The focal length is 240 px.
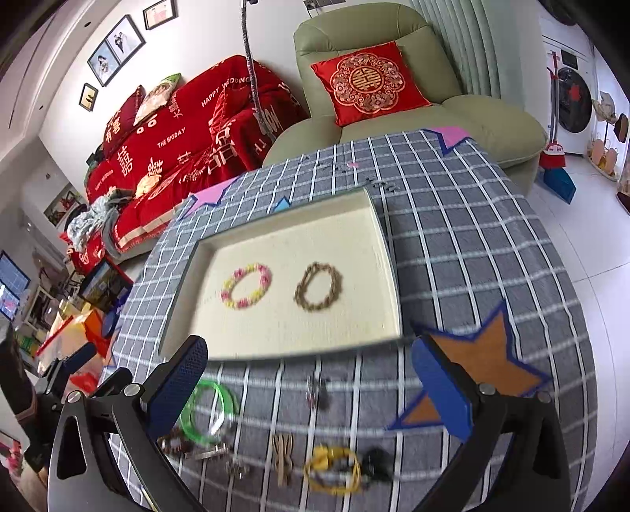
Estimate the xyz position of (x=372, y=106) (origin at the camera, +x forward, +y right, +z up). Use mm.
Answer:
(770, 250, 639)

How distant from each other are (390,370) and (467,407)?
146 mm

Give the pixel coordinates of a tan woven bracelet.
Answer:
(319,286)

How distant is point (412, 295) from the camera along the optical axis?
22.5 cm

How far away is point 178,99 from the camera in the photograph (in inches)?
46.75

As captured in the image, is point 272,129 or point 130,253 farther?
point 130,253

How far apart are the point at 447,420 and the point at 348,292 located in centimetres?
19.3

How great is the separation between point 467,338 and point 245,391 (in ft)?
0.734

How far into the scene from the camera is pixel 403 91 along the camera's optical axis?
2.340 ft

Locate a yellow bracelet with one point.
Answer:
(333, 469)

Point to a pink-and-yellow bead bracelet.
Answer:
(247, 286)

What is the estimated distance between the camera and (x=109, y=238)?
4.445 ft

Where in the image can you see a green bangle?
(207, 414)

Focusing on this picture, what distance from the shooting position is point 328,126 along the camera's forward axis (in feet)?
2.685

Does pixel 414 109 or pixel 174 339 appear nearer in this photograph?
pixel 174 339

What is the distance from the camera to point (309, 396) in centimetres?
20.1

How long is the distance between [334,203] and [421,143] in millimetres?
252

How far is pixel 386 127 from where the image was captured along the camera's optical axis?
70.5 cm

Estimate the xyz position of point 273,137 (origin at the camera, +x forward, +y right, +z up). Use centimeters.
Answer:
(89.7, -14.4, 54.9)

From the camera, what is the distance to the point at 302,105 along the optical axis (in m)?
1.344

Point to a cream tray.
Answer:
(388,252)

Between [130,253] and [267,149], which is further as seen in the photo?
[130,253]
